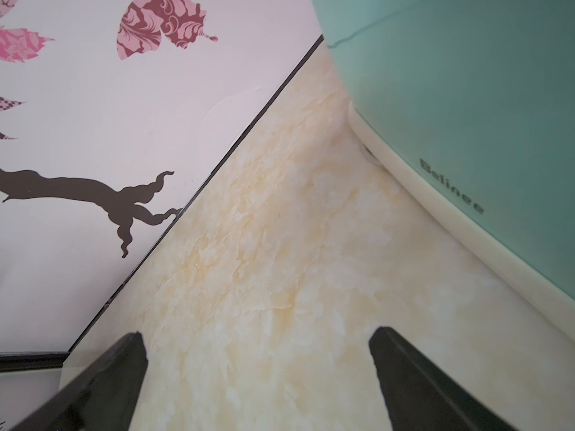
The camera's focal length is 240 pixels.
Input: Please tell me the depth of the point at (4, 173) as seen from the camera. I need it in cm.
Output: 34.6 centimeters.
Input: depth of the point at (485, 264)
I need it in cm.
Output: 18.9 centimeters.
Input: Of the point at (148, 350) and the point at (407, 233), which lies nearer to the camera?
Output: The point at (407, 233).
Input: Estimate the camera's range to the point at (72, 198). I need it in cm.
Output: 42.0 centimeters.
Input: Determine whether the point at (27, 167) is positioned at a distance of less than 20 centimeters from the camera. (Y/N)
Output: N.
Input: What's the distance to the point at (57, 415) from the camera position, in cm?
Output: 5.3 centimeters.
